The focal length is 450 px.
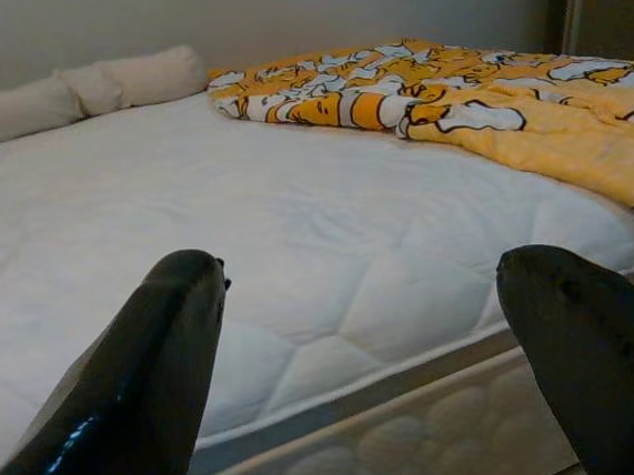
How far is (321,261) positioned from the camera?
42.8 cm

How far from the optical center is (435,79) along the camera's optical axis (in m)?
0.90

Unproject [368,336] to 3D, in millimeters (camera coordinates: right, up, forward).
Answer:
(42, -82, 370)

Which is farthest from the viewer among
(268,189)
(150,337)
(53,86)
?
(53,86)

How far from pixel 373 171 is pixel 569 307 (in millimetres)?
514

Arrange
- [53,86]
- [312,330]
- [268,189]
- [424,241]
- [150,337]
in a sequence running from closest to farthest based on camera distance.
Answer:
[150,337] < [312,330] < [424,241] < [268,189] < [53,86]

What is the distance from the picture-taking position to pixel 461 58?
1.03 m

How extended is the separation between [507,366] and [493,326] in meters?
0.04

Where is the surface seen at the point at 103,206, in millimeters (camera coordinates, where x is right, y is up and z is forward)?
(-292, 42, 627)

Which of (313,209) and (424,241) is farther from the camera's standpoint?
(313,209)

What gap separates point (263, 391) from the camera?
0.34 metres

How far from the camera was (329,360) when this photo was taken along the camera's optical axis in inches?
14.12

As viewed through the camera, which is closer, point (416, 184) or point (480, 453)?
point (480, 453)

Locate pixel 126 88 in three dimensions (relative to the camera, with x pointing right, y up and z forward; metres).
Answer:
(-0.505, 0.396, 1.202)

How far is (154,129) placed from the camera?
954mm

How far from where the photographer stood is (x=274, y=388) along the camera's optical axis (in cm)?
34.4

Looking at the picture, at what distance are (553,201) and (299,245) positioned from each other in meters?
0.27

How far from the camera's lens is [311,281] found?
406mm

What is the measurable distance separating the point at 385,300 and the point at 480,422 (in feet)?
0.48

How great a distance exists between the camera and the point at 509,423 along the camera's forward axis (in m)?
0.42

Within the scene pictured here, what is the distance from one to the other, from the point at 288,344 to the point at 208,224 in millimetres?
219

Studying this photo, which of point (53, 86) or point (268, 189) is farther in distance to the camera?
point (53, 86)

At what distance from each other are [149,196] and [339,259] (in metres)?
0.34
